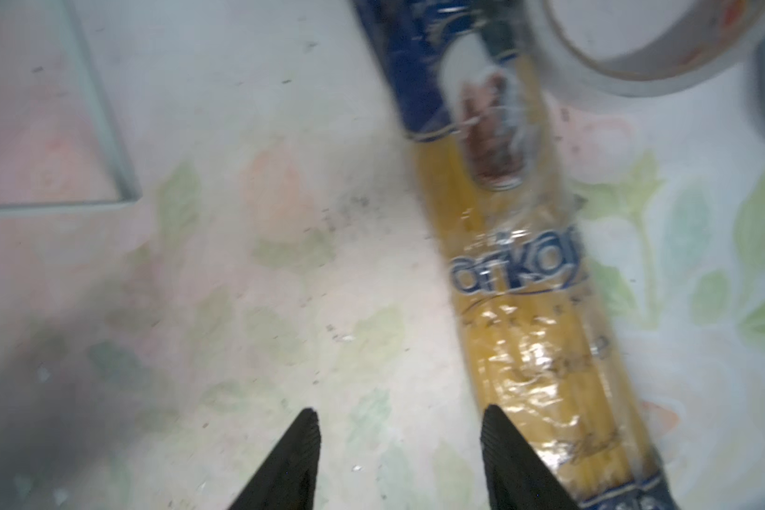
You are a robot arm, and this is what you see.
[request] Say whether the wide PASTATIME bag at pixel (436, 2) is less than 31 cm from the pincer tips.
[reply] yep
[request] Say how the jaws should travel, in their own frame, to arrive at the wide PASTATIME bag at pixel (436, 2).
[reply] right 1.6 cm; up 10.9 cm; forward 7.9 cm
